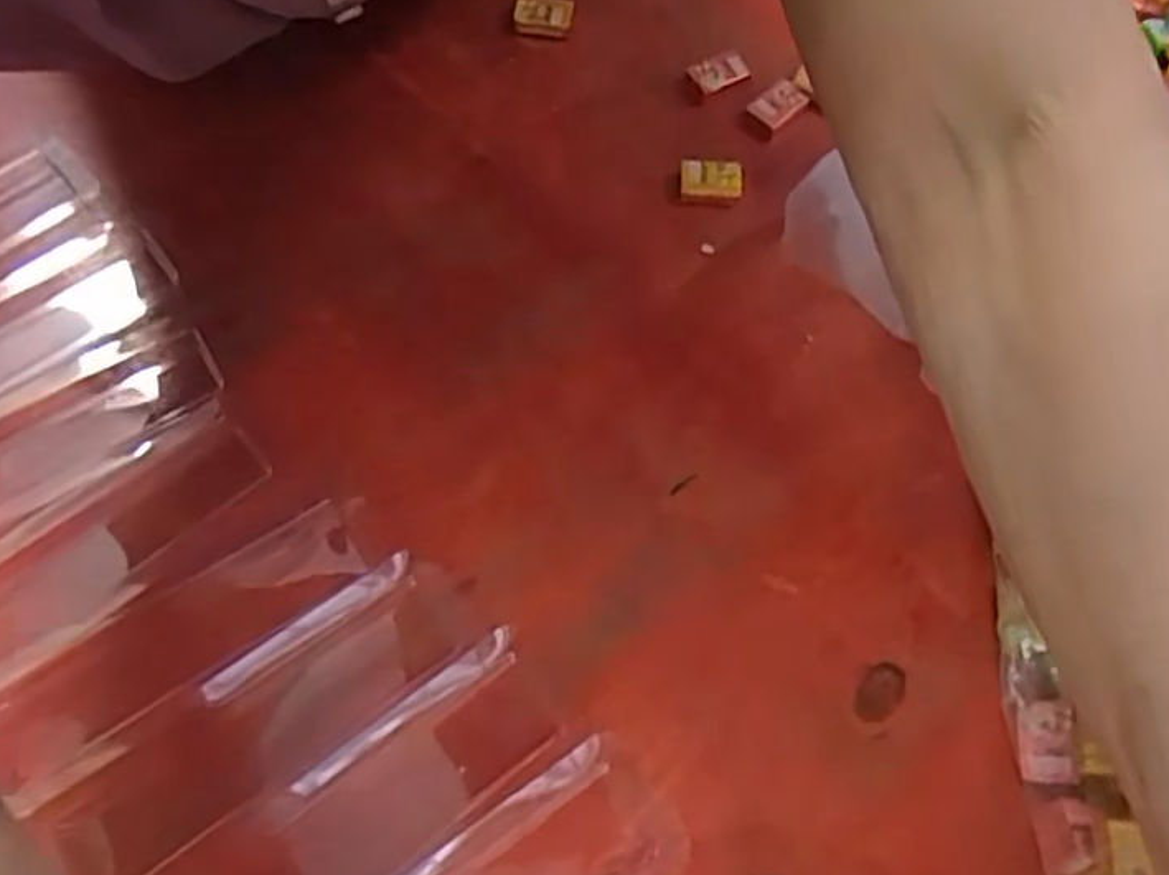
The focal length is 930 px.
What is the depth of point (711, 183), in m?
0.384
